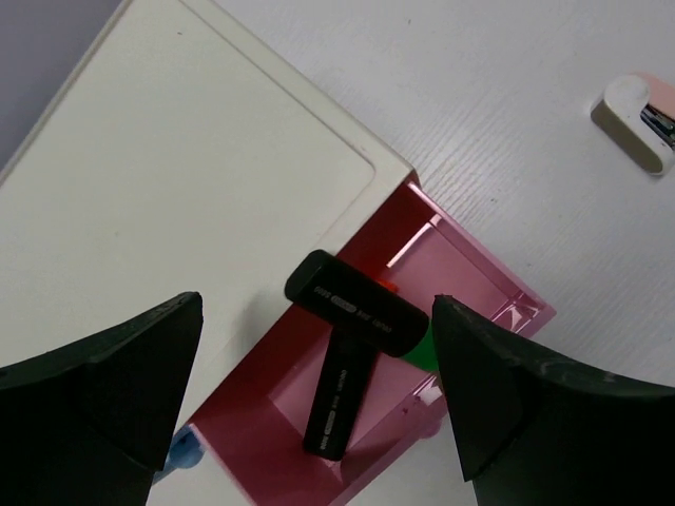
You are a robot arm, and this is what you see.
lens-to-point (317,267) distance: 16 cm
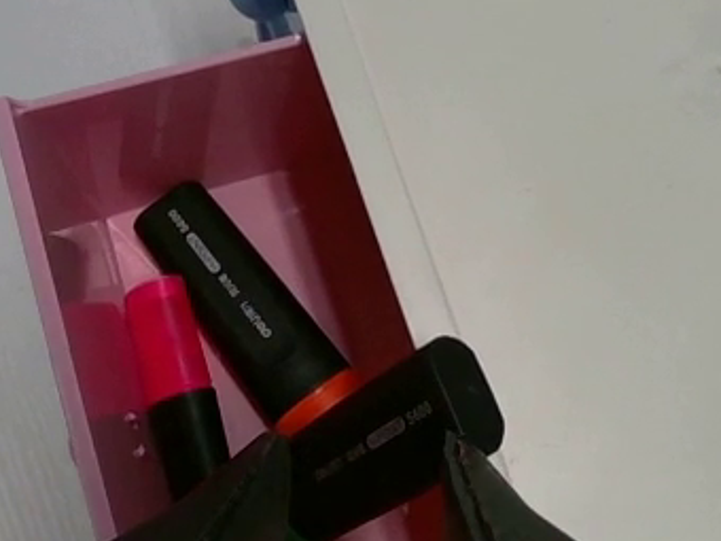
lens-to-point (34,346) distance: 33 cm
